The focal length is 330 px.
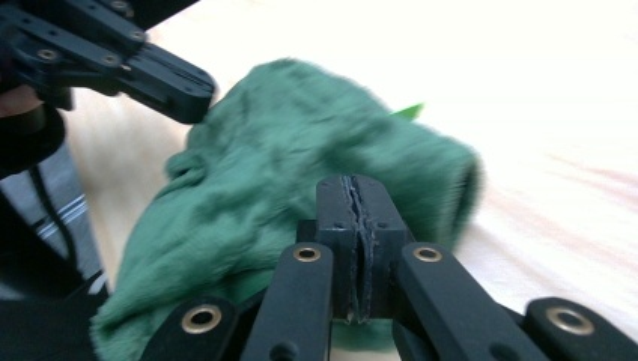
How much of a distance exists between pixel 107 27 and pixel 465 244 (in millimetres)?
206

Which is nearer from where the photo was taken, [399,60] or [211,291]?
[211,291]

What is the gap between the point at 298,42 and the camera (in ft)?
1.05

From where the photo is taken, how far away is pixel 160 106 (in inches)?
6.46

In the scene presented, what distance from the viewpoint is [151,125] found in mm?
301

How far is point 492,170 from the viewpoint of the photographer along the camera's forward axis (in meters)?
0.18

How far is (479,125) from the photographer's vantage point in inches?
8.07

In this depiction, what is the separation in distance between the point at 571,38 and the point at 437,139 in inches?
7.83

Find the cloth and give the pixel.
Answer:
(286,149)

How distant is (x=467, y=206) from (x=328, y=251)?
0.302ft

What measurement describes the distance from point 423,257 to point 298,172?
0.07m

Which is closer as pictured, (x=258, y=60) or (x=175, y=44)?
(x=258, y=60)

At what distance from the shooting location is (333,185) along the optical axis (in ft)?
0.33

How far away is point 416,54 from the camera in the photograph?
0.26 meters

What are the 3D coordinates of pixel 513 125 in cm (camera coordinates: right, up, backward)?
(11.9, 3.3, -19.9)

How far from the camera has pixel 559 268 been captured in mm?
146

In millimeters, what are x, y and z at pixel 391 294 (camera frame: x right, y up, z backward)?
(17, -26, -73)

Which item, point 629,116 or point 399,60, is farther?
point 399,60
